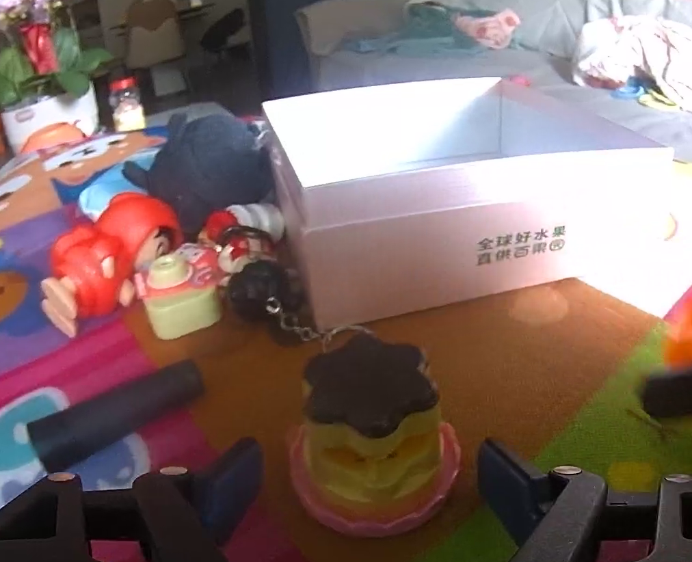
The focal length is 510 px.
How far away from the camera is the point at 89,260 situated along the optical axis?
9.28 inches

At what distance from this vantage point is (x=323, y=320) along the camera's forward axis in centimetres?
22.4

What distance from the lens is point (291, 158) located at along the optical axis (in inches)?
8.85

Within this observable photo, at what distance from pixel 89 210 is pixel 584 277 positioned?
318 millimetres

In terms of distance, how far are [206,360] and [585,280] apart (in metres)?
0.192

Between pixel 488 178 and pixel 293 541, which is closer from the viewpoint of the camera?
pixel 293 541

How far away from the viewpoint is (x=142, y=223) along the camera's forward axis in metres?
0.261

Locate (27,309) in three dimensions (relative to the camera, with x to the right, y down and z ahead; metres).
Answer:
(-0.194, 0.013, 0.268)

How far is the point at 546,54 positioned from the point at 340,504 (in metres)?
1.655

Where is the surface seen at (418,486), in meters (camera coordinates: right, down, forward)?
(0.021, 0.059, 0.138)

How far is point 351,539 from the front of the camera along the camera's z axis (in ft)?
0.459

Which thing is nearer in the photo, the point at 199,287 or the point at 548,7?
the point at 199,287

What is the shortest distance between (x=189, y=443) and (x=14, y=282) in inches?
8.44

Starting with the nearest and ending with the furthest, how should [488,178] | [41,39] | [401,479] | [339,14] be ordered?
1. [401,479]
2. [488,178]
3. [41,39]
4. [339,14]

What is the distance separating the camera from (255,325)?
0.238 m

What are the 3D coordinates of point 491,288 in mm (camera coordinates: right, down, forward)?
(69, 3, 236)

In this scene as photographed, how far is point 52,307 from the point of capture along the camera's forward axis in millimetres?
234

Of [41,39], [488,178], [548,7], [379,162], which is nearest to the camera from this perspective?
[488,178]

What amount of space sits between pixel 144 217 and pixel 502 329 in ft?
0.631

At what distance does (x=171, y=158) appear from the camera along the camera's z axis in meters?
0.286

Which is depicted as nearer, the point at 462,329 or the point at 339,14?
the point at 462,329

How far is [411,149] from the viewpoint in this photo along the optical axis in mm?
390

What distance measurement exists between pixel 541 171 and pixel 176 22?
12.864 ft
